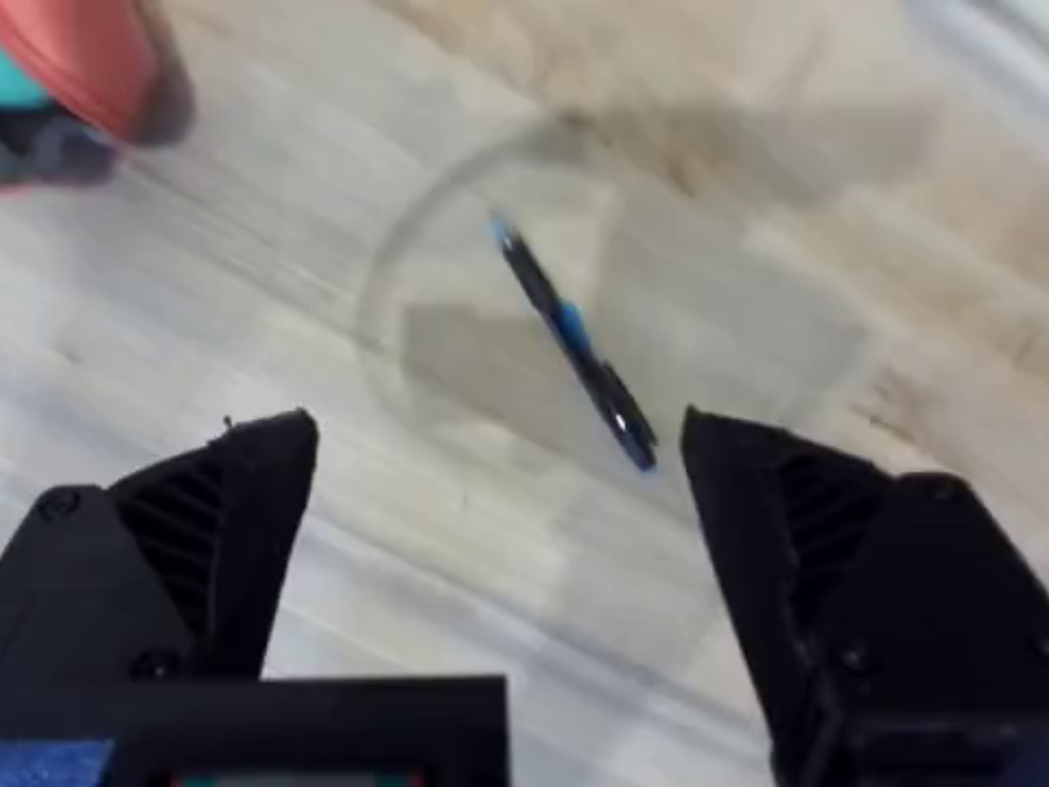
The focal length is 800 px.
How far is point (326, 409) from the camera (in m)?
0.386
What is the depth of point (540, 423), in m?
0.384
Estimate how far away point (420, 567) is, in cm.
40.7
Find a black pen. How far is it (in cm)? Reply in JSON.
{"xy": [613, 401], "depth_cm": 37.2}
